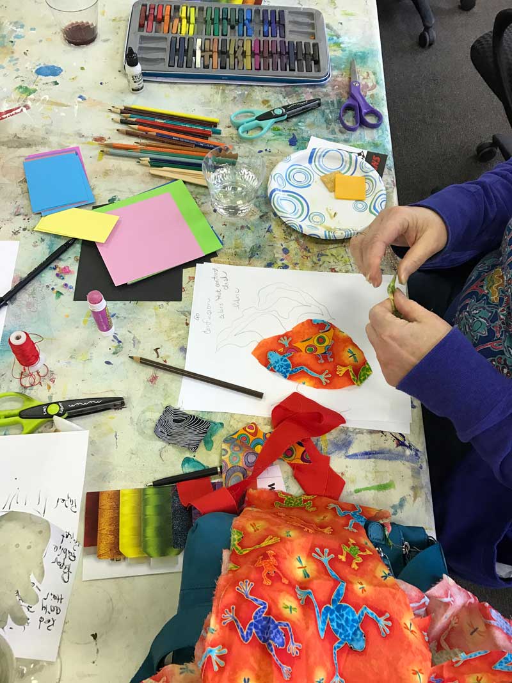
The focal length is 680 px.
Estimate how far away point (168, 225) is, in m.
0.924
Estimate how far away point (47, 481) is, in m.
0.729
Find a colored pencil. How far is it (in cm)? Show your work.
Pixel: (196, 376)
Endpoints: (128, 356), (262, 395)
Size in pixels = √((262 - 128)² + (395 - 356)²) = 140 px
Actual size ≈ 16.6 cm
Depth = focal length · actual size / size in pixels = 680 · 16.6 / 140 = 80.6 cm
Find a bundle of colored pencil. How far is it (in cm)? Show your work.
Pixel: (165, 140)
Endpoints: (118, 129), (235, 158)
Size in pixels = √((235 - 118)² + (158 - 129)²) = 121 px
Actual size ≈ 17.4 cm
Depth = focal length · actual size / size in pixels = 680 · 17.4 / 121 = 97.8 cm
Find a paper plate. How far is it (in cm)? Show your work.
Pixel: (316, 197)
Endpoints: (268, 182), (384, 205)
Size in pixels = √((384 - 268)² + (205 - 182)²) = 118 px
Actual size ≈ 16.6 cm
Depth = focal length · actual size / size in pixels = 680 · 16.6 / 118 = 95.7 cm
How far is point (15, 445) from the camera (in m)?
0.747
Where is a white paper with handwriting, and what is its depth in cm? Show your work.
Pixel: (269, 315)
Endpoints: (192, 315), (409, 399)
Size in pixels = √((409 - 192)² + (399 - 315)²) = 233 px
Actual size ≈ 29.3 cm
Depth = focal length · actual size / size in pixels = 680 · 29.3 / 233 = 85.5 cm
